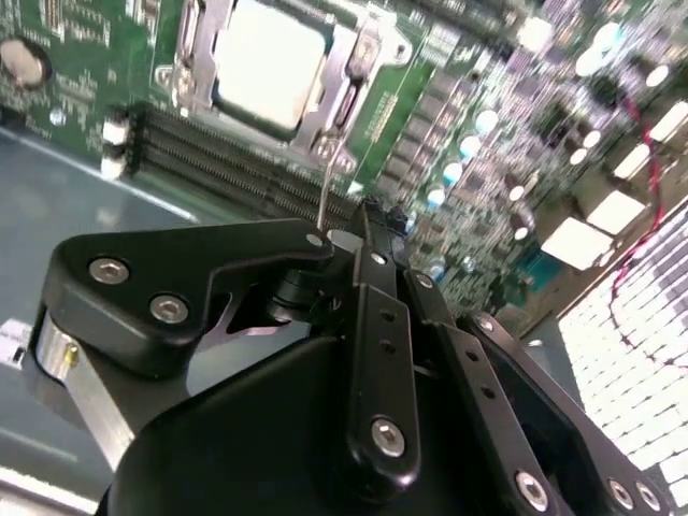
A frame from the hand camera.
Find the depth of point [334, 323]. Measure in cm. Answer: Approximately 10 centimetres
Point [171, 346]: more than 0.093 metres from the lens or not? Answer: No
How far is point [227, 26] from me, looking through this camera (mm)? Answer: Approximately 173 millimetres
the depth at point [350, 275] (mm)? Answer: Approximately 109 millimetres
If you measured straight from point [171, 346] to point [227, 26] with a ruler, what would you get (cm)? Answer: Approximately 15 centimetres
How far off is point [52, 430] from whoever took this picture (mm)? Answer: Approximately 135 millimetres
